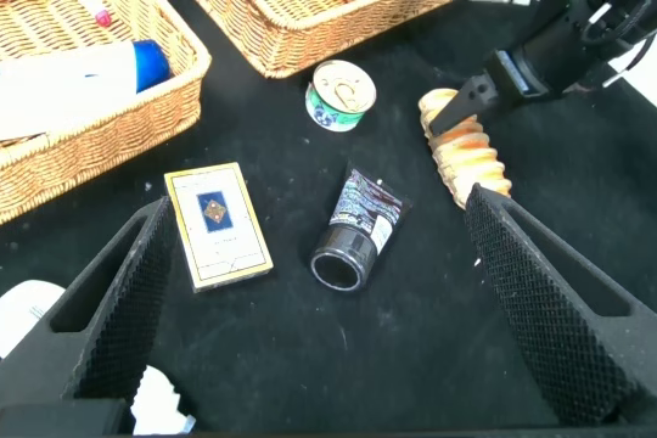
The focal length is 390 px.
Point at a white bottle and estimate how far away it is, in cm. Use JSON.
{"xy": [33, 95], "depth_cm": 28.3}
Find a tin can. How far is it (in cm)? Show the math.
Location: (341, 89)
Edges: (319, 123), (357, 67)
Size in pixels = √((357 - 319)² + (123 - 67)²) = 68 px
True size ≈ 6.7 cm
Distance = focal length · true size / size in pixels = 390 · 6.7 / 68 = 38.4 cm
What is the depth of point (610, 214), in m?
0.47
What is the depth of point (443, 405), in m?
0.31
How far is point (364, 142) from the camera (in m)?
0.40
